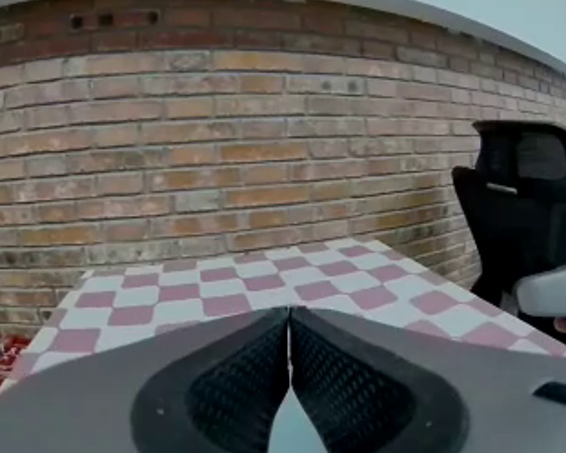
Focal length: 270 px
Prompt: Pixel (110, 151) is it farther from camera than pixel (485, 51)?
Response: No

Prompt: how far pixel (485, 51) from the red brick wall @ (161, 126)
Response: 1197 millimeters

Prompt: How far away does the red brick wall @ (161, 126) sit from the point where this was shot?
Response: 591 millimeters

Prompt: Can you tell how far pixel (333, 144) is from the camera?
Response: 725 millimeters

